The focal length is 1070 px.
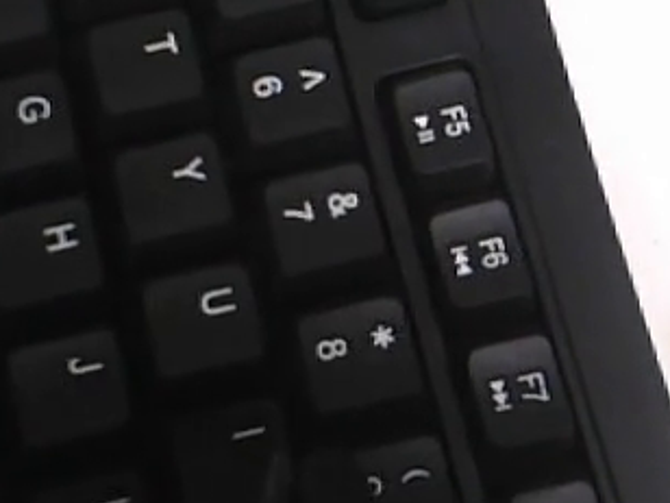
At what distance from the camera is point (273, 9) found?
15.3 cm

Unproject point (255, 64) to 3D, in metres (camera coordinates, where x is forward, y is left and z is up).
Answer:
(0.151, 0.011, 0.026)

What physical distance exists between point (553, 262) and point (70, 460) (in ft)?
0.229

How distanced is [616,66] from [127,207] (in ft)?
0.261

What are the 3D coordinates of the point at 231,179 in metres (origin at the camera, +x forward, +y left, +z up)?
(0.149, 0.014, 0.010)

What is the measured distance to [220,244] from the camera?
0.146m

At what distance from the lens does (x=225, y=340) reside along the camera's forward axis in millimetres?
141

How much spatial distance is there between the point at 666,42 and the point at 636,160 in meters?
0.020

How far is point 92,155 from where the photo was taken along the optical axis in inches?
5.88

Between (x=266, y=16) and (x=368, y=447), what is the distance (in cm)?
6.2

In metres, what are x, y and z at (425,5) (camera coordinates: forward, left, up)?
(0.157, -0.013, 0.035)

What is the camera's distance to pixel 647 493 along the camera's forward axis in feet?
0.461

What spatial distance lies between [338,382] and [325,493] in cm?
3.8

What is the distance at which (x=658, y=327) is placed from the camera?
0.161 m

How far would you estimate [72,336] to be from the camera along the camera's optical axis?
0.463ft

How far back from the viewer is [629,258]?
0.536 ft

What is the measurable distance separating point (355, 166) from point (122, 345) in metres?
0.040

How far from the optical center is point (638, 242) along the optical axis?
164 millimetres
